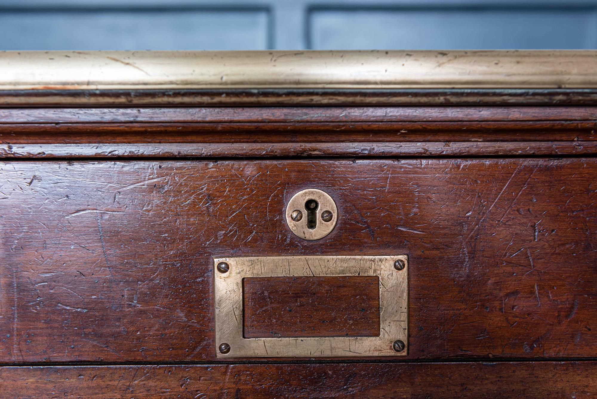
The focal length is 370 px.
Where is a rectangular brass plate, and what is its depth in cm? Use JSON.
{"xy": [315, 269], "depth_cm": 16.2}
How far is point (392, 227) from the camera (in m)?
0.16
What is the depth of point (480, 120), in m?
0.16
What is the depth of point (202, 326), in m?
0.17
